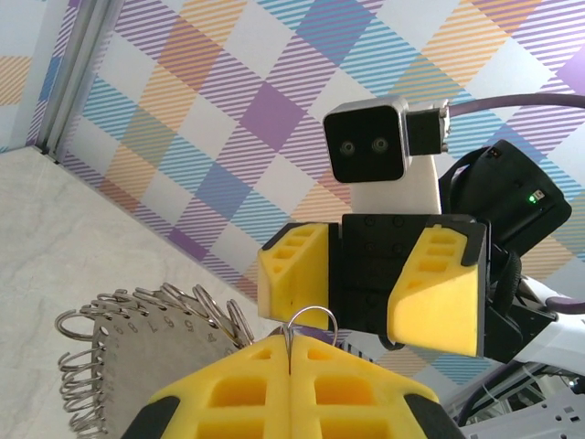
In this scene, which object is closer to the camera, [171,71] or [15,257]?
[15,257]

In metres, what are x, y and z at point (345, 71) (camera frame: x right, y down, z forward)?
(0.095, -0.240, 0.577)

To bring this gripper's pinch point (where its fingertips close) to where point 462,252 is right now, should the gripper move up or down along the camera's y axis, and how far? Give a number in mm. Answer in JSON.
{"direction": "up", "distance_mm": 23}

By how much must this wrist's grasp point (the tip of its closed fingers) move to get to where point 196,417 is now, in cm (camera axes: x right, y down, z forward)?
(-1.6, -0.3, -3.5)

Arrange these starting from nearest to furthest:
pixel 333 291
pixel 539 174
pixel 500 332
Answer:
pixel 333 291 → pixel 539 174 → pixel 500 332

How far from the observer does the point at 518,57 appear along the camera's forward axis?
1.719 feet

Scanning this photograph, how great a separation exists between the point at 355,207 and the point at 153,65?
56.4 cm

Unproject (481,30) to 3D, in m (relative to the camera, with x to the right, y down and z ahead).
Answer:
(0.284, -0.278, 0.519)

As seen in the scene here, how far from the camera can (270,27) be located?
572 mm

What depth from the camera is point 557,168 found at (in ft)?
1.89

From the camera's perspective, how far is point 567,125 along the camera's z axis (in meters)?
0.55

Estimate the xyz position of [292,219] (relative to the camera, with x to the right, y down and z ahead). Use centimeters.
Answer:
(0.9, -0.1, 70.0)

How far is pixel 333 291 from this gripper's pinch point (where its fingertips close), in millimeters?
112

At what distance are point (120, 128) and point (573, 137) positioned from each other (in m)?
0.78

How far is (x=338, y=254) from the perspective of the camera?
0.21 meters

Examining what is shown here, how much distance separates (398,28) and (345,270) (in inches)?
18.74

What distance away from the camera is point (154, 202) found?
740 millimetres

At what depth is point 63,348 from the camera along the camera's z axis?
1.422 ft

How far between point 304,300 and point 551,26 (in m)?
0.58

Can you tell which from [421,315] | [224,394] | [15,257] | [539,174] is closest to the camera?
[224,394]

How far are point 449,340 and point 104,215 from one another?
0.64 metres

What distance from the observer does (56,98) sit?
65.0 centimetres

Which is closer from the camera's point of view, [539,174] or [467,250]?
[467,250]

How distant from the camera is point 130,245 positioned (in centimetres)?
62.1

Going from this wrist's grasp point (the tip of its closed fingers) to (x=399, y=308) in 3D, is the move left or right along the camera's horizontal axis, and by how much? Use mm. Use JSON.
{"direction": "right", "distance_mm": 36}

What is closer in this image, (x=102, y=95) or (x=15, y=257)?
(x=15, y=257)

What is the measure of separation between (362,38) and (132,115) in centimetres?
43.3
